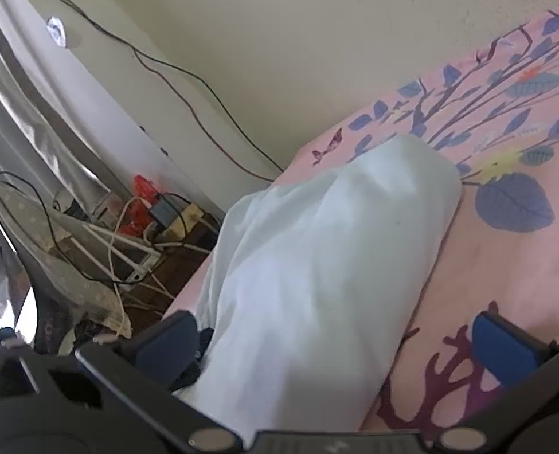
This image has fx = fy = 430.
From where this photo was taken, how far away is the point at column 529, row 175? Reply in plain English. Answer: The camera depth at the point at column 529, row 175 is 202 mm.
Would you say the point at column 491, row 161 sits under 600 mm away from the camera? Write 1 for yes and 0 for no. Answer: 1
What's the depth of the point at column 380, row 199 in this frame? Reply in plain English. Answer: The z-distance from the camera to the point at column 380, row 199 is 223 mm.
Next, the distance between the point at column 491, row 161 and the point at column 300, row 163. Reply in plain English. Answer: The real-world distance between the point at column 491, row 161 and the point at column 300, row 163 is approximately 454 mm.
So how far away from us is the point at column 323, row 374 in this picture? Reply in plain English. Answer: Relative to the camera, the point at column 323, row 374 sits at a depth of 167 mm.
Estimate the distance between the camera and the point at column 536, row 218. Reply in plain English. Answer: The distance between the lens and the point at column 536, row 218 is 175 mm.
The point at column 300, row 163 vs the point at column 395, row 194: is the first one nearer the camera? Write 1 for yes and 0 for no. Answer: 0
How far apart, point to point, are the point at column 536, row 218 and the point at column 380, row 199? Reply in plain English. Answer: The distance from the point at column 536, row 218 to the point at column 380, row 199 is 83 mm.
